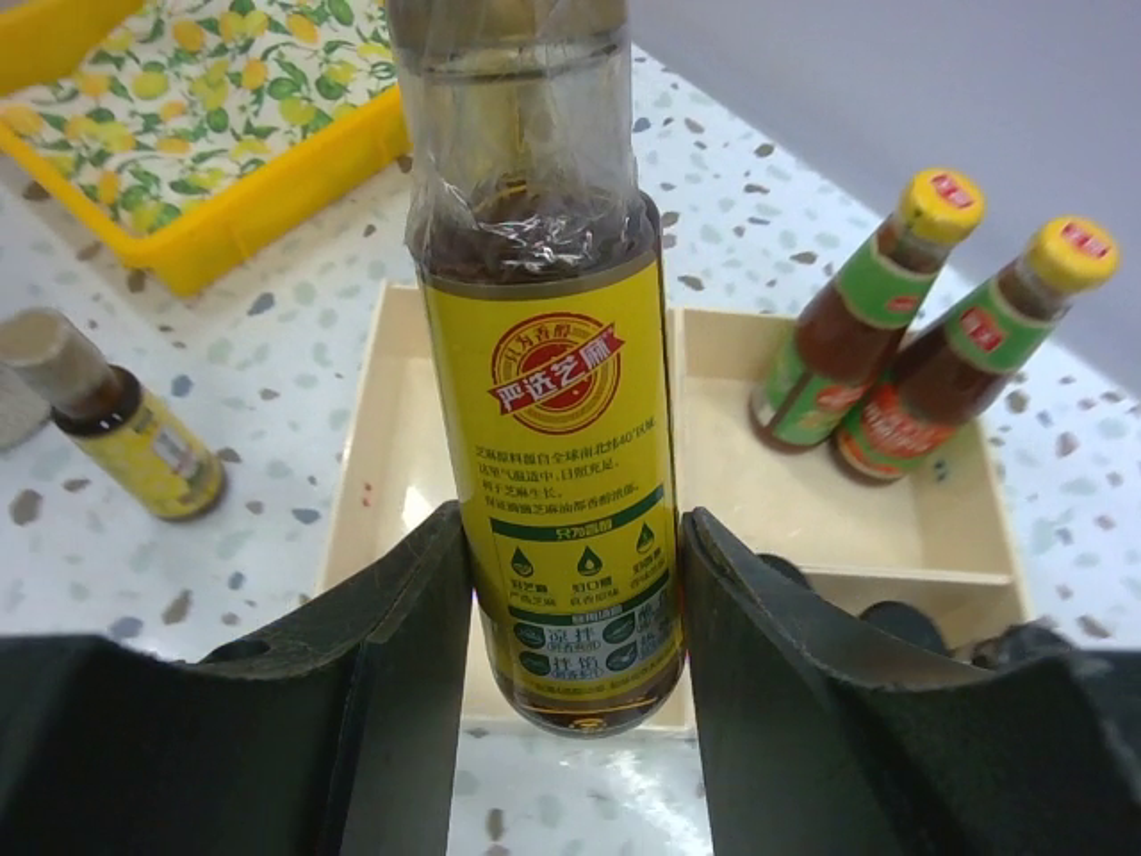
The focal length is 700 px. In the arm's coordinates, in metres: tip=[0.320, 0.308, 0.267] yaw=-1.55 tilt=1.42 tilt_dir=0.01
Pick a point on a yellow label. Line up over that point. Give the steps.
Yellow label: at (553, 375)
Spot straight below the gripper: (578, 523)
Error right in the picture: about -0.009 m
Error up in the picture: about -0.005 m, ignoring height (the point only appears above the landing spot because of the viewpoint)
Picture right, in the arm's axes = (cos(yaw), sin(yaw)) = (cos(-1.55), sin(-1.55)) = (0.021, -1.000)
Picture up, in the arm's axes = (-sin(yaw), cos(yaw)) = (1.000, 0.021)
Move = error right * picture right + error up * picture up = -0.009 * (0.021, -1.000) + (-0.005) * (1.000, 0.021) = (-0.005, 0.009) m
Goal = tip + move = (0.320, 0.308) + (-0.005, 0.009) = (0.315, 0.317) m
Length of the move = sqrt((-0.005)^2 + 0.009^2) = 0.010 m
Lined up before moving (within 0.02 m)? 0.010 < 0.02, so yes
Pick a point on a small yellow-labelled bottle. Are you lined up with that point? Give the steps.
Small yellow-labelled bottle: at (129, 432)
Spot straight below the gripper: (578, 523)
Error right in the picture: about -0.188 m
Error up in the picture: about 0.099 m
Picture right, in the arm's axes = (cos(yaw), sin(yaw)) = (cos(-1.55), sin(-1.55)) = (0.021, -1.000)
Picture up, in the arm's axes = (-sin(yaw), cos(yaw)) = (1.000, 0.021)
Move = error right * picture right + error up * picture up = -0.188 * (0.021, -1.000) + 0.099 * (1.000, 0.021) = (0.095, 0.190) m
Goal = tip + move = (0.320, 0.308) + (0.095, 0.190) = (0.415, 0.498) m
Length of the move = sqrt(0.095^2 + 0.190^2) = 0.212 m
Lined up (within 0.02 m)? 0.212 >= 0.02, so no
